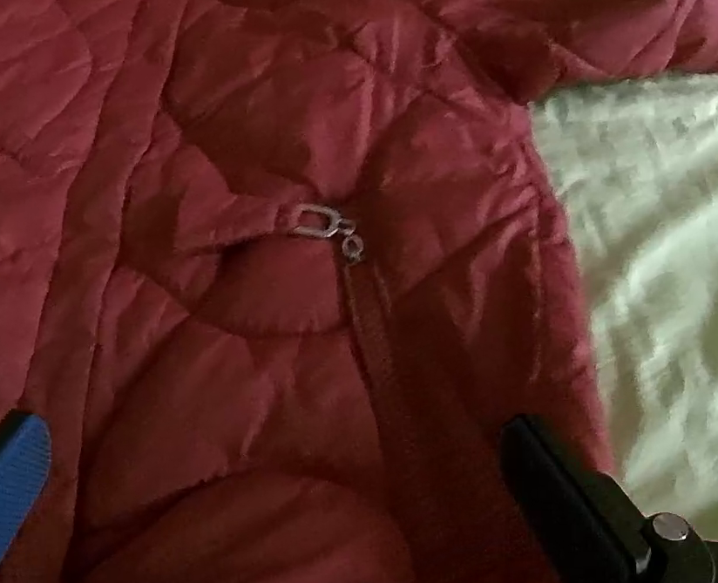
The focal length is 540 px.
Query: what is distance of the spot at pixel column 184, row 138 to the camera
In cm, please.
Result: roughly 24 cm
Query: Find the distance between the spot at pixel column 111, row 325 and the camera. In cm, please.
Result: roughly 19 cm
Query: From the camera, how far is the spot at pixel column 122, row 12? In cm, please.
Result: roughly 32 cm
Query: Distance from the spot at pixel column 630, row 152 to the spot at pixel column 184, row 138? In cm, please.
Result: roughly 22 cm
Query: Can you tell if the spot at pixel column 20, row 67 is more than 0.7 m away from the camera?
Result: no
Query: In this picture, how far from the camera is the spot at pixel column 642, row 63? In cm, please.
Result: roughly 23 cm
